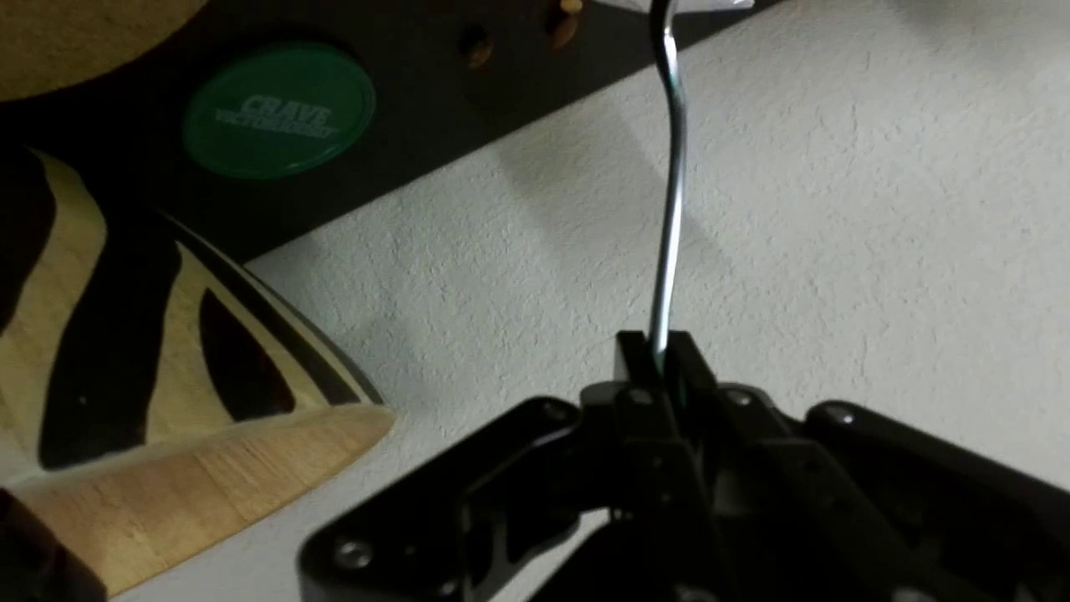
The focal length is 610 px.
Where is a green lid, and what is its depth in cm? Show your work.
Location: (279, 112)
Opposite edges: (183, 145), (369, 79)
Span in pixels = √((369 - 183)² + (145 - 79)²) = 197 px
True span ≈ 8.7 cm
Distance from the camera = focal length × true span / span in pixels = 610 × 8.7 / 197 = 26.9 cm
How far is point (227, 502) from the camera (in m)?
0.344
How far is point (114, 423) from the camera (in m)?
0.130
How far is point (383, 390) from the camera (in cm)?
38.5
